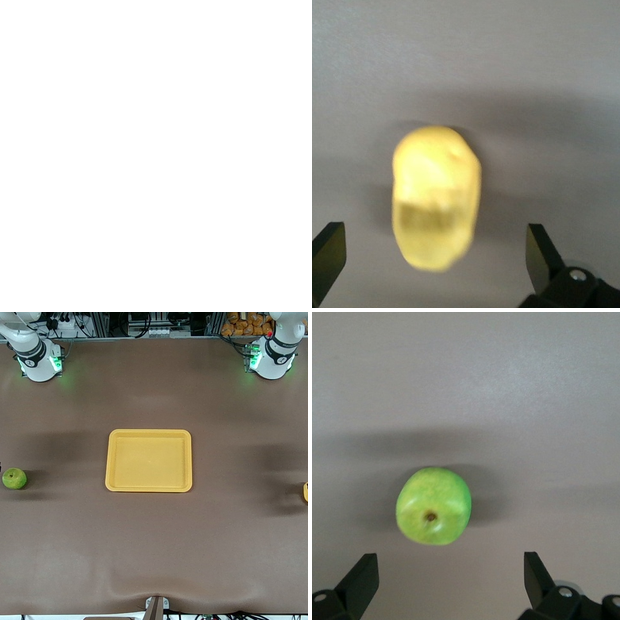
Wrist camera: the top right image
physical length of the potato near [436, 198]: 8 cm.
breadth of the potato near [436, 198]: 5 cm.
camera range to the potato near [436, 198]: 17 cm.
